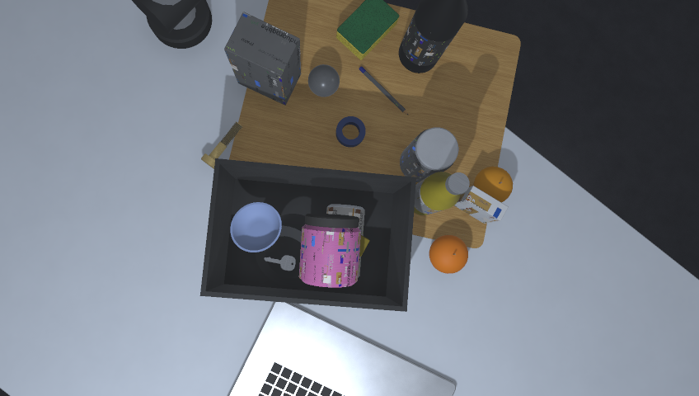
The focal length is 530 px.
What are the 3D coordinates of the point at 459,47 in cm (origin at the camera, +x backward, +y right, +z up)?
(-100.0, 20.9, 28.6)

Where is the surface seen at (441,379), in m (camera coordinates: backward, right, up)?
(-0.926, 0.162, -0.319)

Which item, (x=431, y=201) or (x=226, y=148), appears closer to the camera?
(x=431, y=201)

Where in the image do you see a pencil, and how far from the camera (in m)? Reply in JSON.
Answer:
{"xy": [383, 90], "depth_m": 0.972}

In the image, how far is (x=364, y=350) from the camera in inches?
36.24

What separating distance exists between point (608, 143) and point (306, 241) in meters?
1.359

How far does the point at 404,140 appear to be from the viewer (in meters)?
0.974

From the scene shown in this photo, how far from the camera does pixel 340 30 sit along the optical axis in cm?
94.6

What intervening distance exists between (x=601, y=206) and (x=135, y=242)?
85.4 cm

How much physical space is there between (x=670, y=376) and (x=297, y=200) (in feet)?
2.485

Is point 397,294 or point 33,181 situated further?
point 33,181

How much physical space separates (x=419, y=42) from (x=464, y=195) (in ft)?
0.878

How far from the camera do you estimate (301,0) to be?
98.5 centimetres

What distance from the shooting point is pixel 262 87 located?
0.908m

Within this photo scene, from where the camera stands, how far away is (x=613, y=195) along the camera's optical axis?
1716mm

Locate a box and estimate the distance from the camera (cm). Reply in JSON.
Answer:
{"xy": [481, 205], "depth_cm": 88.3}

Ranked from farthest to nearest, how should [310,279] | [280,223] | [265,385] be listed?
[265,385]
[280,223]
[310,279]

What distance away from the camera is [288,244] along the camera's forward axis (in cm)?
93.5

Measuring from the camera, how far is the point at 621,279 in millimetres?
982

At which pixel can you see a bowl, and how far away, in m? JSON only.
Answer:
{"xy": [255, 227], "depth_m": 0.831}
